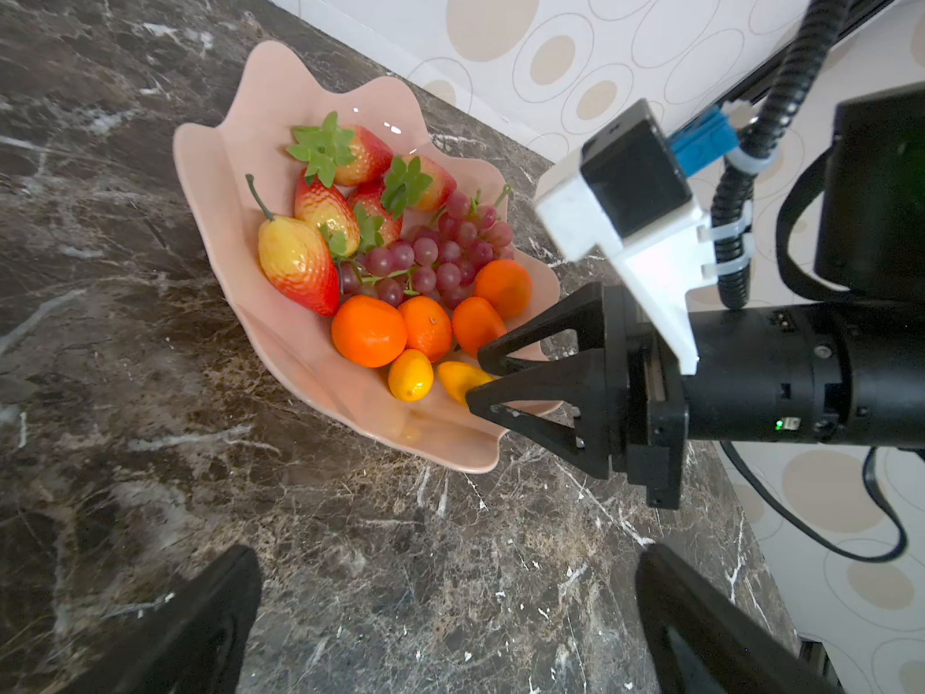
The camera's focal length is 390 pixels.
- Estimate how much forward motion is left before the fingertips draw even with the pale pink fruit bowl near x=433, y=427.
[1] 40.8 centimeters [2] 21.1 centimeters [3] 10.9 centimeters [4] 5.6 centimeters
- [3] 10.9 centimeters
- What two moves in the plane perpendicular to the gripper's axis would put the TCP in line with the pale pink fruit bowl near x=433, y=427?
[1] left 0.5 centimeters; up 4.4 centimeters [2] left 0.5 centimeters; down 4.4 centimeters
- [2] left 0.5 centimeters; down 4.4 centimeters
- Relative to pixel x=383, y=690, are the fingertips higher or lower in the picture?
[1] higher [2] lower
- [1] higher
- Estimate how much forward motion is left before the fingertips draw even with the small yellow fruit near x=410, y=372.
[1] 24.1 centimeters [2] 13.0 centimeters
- [2] 13.0 centimeters
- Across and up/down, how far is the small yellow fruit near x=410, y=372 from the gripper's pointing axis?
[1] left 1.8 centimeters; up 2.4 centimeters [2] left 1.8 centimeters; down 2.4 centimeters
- [2] left 1.8 centimeters; down 2.4 centimeters
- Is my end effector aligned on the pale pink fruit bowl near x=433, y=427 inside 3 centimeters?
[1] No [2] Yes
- [1] No
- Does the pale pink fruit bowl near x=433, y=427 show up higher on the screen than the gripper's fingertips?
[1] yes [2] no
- [1] yes
